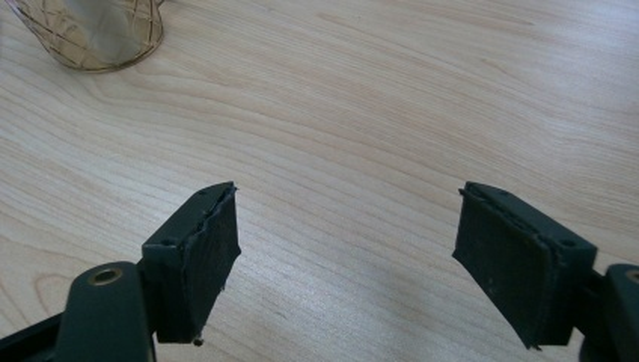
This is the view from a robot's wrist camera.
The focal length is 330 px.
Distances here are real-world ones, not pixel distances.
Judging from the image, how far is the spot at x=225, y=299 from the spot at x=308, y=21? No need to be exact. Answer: 8 in
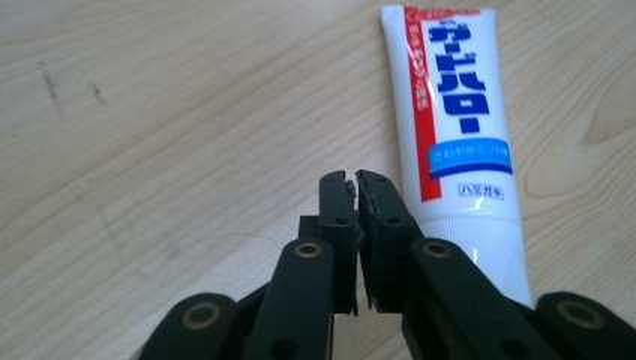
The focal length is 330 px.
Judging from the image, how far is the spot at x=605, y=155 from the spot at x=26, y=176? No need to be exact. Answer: 11 in
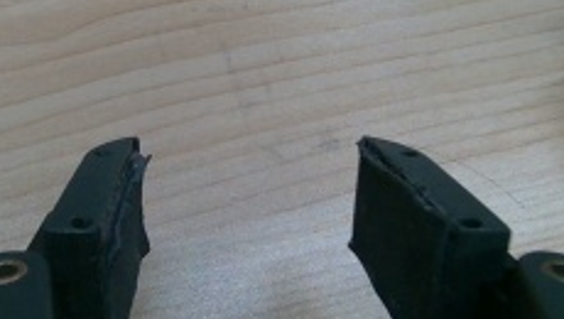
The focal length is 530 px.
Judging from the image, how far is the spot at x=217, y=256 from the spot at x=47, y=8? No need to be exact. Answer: 4 in
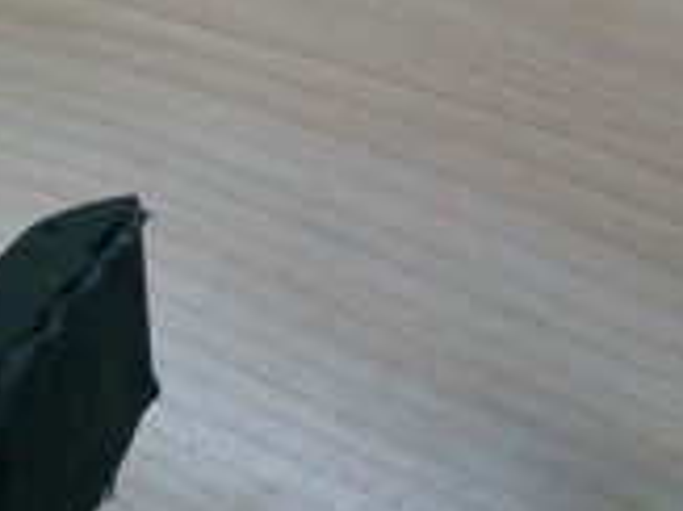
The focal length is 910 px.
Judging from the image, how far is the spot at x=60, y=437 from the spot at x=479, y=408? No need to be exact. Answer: 3 in
